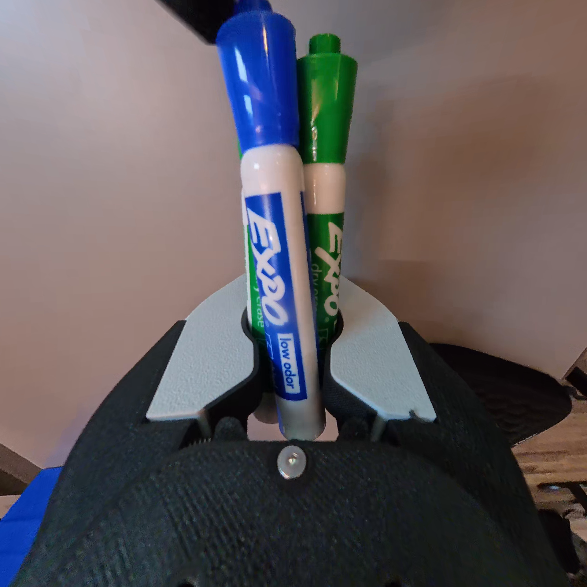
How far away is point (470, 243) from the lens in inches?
5.60

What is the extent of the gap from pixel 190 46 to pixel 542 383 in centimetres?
30.7

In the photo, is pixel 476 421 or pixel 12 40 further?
pixel 12 40

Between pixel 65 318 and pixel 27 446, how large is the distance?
229 mm

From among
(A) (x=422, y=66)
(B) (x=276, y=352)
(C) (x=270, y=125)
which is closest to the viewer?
(C) (x=270, y=125)

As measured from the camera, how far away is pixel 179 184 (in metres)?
0.123

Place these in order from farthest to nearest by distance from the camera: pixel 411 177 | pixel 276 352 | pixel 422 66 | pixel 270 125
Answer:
pixel 411 177 → pixel 422 66 → pixel 276 352 → pixel 270 125

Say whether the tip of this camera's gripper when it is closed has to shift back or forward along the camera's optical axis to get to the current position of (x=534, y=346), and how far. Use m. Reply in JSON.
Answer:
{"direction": "forward", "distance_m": 0.045}

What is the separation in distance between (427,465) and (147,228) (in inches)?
6.11

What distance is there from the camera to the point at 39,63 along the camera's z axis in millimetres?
98

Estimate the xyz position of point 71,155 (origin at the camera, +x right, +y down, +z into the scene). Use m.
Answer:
(-0.105, -0.065, 0.116)

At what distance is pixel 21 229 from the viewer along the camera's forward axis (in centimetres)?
13.5

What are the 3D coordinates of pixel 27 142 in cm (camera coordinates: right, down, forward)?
(-12.2, -6.9, 11.3)

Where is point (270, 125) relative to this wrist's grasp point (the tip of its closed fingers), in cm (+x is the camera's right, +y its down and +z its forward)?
(-0.5, -3.1, -8.6)

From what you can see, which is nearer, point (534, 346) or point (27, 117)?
point (27, 117)

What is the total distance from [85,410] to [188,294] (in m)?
0.185

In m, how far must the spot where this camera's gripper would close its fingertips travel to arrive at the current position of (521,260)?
0.138

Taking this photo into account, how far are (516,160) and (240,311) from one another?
14.8 centimetres

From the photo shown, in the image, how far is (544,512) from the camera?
265.5cm

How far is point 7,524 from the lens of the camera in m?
0.252

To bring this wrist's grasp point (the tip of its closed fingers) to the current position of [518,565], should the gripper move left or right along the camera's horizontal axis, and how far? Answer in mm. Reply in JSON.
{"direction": "right", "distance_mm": 36}

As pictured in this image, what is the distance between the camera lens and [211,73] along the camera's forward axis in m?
0.100

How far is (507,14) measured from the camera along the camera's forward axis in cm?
9.1

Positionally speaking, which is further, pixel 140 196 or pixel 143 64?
pixel 140 196

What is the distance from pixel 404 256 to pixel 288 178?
0.109 meters

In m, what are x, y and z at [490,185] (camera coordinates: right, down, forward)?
(0.100, -0.055, 0.124)

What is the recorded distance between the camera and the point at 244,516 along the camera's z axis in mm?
43
